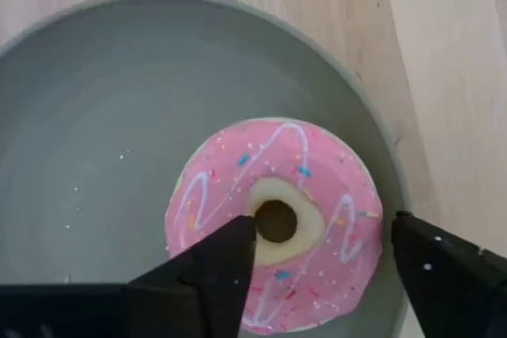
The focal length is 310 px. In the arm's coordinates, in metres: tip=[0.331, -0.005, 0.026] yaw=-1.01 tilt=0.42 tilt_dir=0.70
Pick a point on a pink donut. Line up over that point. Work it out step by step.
Pink donut: at (208, 193)
Where the gripper would land: (321, 216)
Offset right in the image ≈ -0.048 m
Offset up in the image ≈ 0.010 m
Image right, in the arm's axes = (cos(yaw), sin(yaw)) = (cos(-1.01), sin(-1.01)) = (0.532, -0.847)
Image up, in the arm's axes = (-sin(yaw), cos(yaw)) = (0.847, 0.532)
Move = offset right · image right + offset up · image up = -0.048 · (0.532, -0.847) + 0.010 · (0.847, 0.532) = (-0.017, 0.046) m
New position = tip + move = (0.331, -0.005) + (-0.017, 0.046) = (0.314, 0.041) m
Distance to move = √((-0.017)² + 0.046²) = 0.049 m
Already lined up (within 0.02 m)? 0.049 ≥ 0.02, so no
